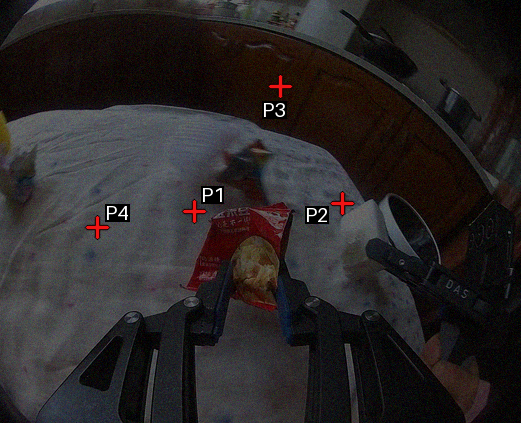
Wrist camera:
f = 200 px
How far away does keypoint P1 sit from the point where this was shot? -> 18.7 centimetres.
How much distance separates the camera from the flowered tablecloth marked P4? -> 13.7 centimetres.
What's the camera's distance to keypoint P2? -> 28.3 centimetres.
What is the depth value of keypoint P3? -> 73.9 centimetres.
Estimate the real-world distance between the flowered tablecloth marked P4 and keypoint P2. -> 30.9 centimetres.
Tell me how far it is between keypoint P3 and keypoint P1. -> 80.1 centimetres.
